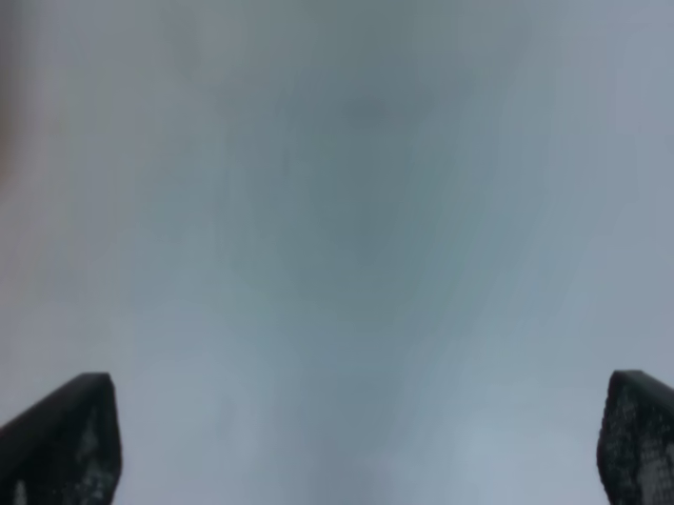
> How far away does the point at 396,96 sit from the point where this was shot?
1) 21.3 centimeters
2) 33.3 centimeters
2
> what depth is the point at 599,311 at
1) 16.5 centimeters
2) 153.1 centimeters
3) 34.7 centimeters
4) 72.9 centimeters
3
> Estimate the true distance between the point at 484,115 and the point at 480,23.
1) 4.6 centimeters
2) 6.7 centimeters
3) 3.1 centimeters
1
> Tell me the distance from the camera to the point at 424,99.
1) 33.3 centimeters
2) 63.0 centimeters
1
